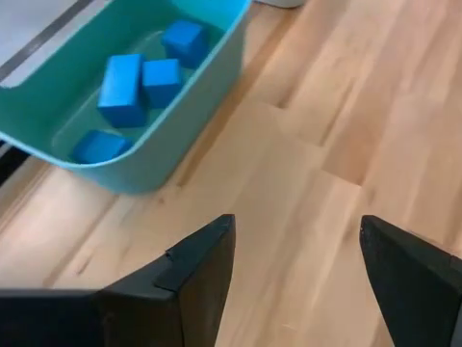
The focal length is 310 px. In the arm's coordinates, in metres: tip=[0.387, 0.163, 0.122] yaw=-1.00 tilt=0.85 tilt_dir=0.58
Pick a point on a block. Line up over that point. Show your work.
Block: at (120, 105)
Spot straight below the gripper: (291, 289)
Gap right in the image: about -0.139 m
Gap up in the image: about 0.138 m
Image right, in the arm's axes = (cos(yaw), sin(yaw)) = (cos(-1.00), sin(-1.00)) = (0.540, -0.841)
Image up, in the arm's axes = (-sin(yaw), cos(yaw)) = (0.841, 0.540)
Move = gap right * image right + gap up * image up = -0.139 * (0.540, -0.841) + 0.138 * (0.841, 0.540) = (0.041, 0.191) m
New position = tip + move = (0.387, 0.163) + (0.041, 0.191) = (0.428, 0.354) m
Distance to move = sqrt(0.041^2 + 0.191^2) = 0.195 m
Already lined up (within 0.02 m)? 0.195 >= 0.02, so no
